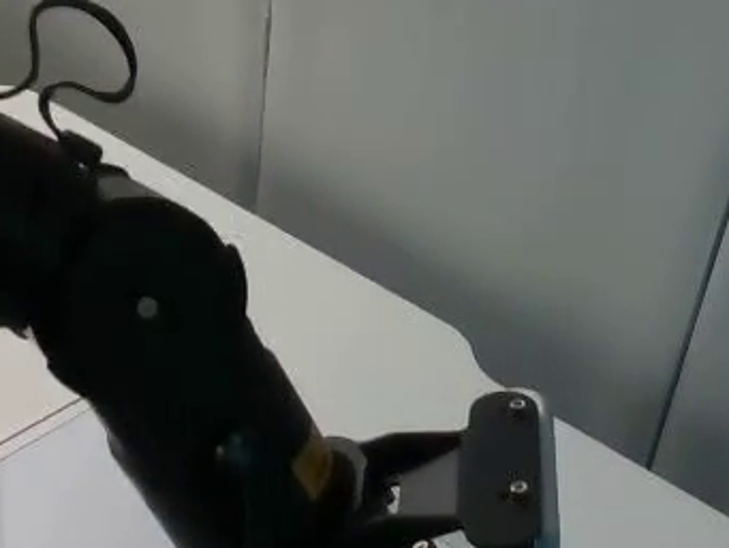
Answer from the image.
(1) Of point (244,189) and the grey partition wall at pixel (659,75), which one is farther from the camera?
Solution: point (244,189)
